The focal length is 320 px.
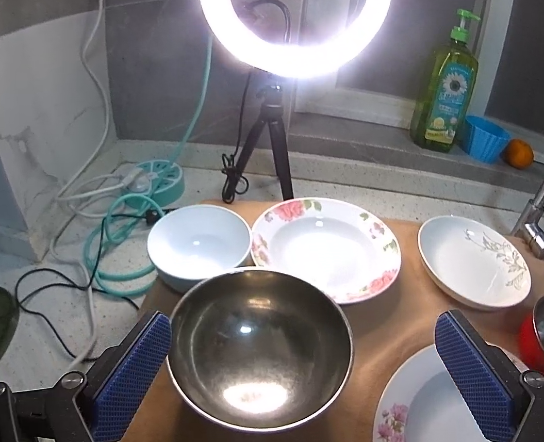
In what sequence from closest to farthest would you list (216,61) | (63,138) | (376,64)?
(63,138)
(216,61)
(376,64)

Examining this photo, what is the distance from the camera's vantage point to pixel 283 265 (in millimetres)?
360

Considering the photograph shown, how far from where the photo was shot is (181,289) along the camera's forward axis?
30.2 cm

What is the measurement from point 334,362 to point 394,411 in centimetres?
6.5

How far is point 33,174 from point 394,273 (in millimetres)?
505

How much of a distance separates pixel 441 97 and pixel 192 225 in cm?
46.4

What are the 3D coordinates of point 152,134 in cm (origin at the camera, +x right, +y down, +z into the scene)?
(-24.0, -16.8, 58.2)

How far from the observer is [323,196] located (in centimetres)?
57.2

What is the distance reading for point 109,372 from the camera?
7.2 cm

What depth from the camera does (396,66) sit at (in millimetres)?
560

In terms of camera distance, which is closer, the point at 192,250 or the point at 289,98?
the point at 192,250

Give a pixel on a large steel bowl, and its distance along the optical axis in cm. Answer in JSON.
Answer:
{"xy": [260, 349], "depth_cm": 25.0}

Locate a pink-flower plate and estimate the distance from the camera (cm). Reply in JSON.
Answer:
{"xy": [433, 439], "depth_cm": 18.8}

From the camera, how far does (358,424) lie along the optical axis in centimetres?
21.8

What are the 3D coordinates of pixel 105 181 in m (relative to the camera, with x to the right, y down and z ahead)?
(-0.327, -0.076, 0.556)

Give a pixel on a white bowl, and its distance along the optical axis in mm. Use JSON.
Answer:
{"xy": [199, 246], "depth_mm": 353}

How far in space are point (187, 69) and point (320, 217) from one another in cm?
34.8

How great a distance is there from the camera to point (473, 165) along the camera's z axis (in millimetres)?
519

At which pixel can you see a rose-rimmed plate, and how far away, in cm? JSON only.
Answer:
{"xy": [324, 249], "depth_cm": 39.0}

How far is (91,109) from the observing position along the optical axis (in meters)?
0.49

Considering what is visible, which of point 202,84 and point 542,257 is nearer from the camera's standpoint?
point 542,257
